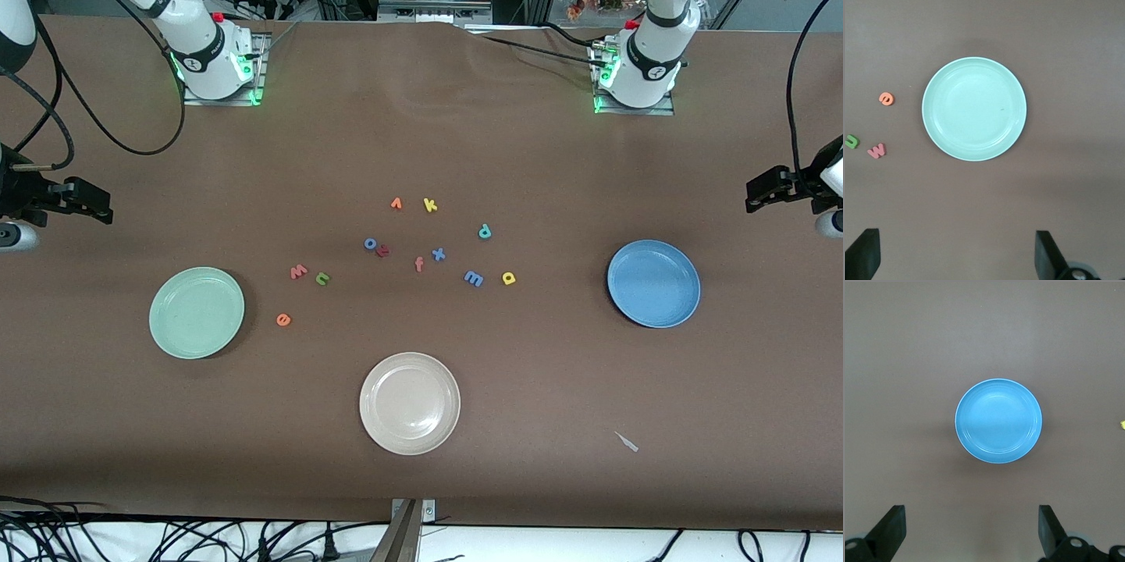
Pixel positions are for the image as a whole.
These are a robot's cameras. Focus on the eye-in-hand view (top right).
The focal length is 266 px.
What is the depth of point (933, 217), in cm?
58.5
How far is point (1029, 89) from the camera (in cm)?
51.7
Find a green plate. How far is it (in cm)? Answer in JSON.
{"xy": [974, 109], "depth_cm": 52.4}
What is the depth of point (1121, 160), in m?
0.543
